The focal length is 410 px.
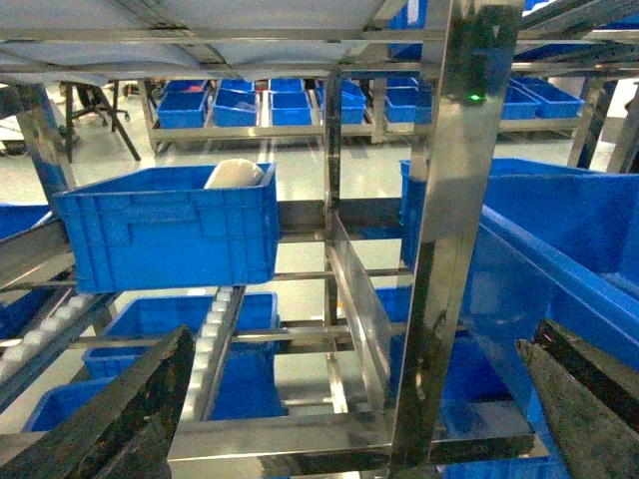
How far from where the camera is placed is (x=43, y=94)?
0.860m

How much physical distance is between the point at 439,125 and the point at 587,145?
1003mm

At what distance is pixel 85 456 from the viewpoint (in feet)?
0.203

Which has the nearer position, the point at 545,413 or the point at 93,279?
the point at 545,413

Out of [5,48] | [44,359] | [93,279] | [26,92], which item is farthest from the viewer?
[26,92]

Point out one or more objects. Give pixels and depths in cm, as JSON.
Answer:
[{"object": "smaller blue bin", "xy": [171, 225], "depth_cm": 61.3}]

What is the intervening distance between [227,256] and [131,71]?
13.44 inches

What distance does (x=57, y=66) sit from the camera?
23.14 inches

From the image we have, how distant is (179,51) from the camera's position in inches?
19.88

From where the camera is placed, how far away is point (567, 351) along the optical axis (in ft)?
0.287

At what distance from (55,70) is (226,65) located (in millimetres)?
250

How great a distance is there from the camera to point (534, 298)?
0.338 meters

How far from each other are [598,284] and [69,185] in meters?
1.073

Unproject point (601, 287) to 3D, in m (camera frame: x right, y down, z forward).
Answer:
(0.178, 0.024, 0.267)

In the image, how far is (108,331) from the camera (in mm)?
999

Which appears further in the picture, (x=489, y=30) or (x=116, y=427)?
(x=489, y=30)

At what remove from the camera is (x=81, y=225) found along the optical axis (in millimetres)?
599

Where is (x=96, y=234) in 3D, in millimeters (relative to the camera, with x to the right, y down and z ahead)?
(-355, -26, 606)
